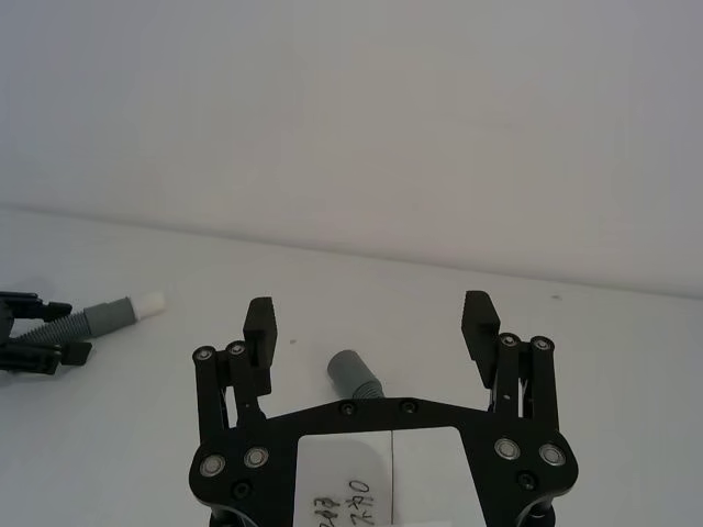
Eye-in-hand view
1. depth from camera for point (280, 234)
about 55.3 cm
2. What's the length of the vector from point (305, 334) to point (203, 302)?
about 12.0 cm
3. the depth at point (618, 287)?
about 52.4 cm
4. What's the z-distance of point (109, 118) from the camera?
about 49.5 cm
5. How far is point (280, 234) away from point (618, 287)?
about 42.4 cm
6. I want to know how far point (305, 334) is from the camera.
about 42.8 cm
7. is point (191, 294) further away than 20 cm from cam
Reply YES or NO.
YES
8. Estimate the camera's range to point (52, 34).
about 44.8 cm
